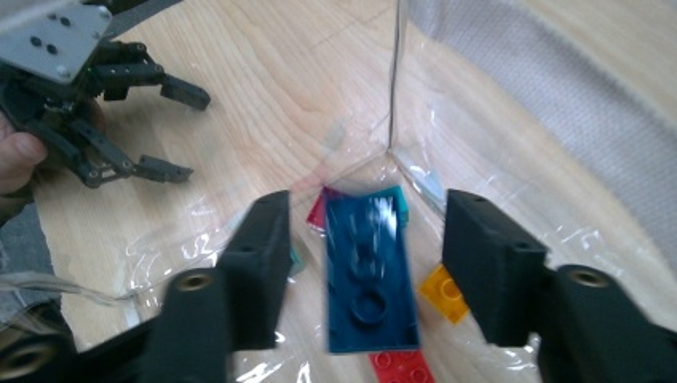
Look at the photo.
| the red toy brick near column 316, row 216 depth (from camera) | 0.260 metres |
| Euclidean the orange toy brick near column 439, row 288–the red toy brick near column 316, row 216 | 0.099 metres |
